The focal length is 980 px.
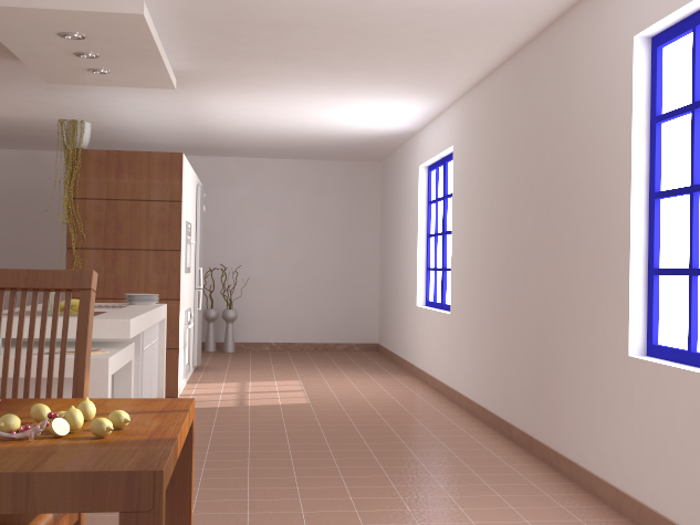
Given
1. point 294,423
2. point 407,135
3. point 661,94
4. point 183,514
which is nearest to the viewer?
point 183,514

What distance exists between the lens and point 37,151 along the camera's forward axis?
12560mm

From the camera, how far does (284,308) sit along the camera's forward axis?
12.9 m

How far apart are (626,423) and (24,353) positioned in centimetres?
284

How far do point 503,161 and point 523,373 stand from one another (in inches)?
58.4

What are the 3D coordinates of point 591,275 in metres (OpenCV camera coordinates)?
(1.20, 0.07, 4.83)

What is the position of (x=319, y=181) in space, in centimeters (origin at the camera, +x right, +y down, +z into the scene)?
(-40, -106, 1290)

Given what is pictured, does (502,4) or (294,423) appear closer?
(502,4)

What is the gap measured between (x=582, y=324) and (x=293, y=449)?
1.93 m

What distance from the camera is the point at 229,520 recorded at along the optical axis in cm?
420

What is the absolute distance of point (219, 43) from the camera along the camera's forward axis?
6302mm

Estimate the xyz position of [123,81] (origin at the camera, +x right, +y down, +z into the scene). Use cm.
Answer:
(-158, -127, 694)

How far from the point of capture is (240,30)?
234 inches

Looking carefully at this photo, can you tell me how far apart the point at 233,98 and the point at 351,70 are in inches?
65.8

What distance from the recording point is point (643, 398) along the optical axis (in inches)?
164

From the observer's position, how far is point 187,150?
1222 centimetres

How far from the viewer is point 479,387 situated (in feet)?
23.5

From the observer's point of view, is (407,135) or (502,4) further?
(407,135)

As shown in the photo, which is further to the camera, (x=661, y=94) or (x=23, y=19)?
(x=23, y=19)

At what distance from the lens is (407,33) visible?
232 inches

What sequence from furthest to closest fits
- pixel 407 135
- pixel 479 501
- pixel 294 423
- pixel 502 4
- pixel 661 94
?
pixel 407 135 > pixel 294 423 > pixel 502 4 > pixel 479 501 > pixel 661 94

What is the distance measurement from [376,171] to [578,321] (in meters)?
8.16

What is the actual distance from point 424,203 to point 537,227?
4280 millimetres
